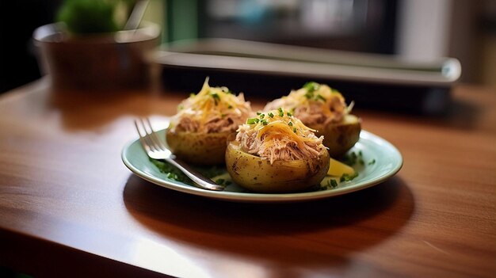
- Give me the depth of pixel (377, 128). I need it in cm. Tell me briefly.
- Along the camera's viewing axis, pixel (377, 128) is 100.2 cm out.
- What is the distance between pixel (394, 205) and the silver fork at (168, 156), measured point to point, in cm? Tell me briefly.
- Going straight from pixel (394, 205) to the silver fork at (168, 156) covers 20.4 cm.
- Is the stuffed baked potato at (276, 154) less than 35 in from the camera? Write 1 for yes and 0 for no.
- 1
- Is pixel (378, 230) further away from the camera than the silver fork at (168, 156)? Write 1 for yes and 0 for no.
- 0
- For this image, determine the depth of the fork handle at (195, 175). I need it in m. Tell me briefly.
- The depth of the fork handle at (195, 175) is 0.745 m.
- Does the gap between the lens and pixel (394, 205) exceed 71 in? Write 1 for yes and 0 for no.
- 0
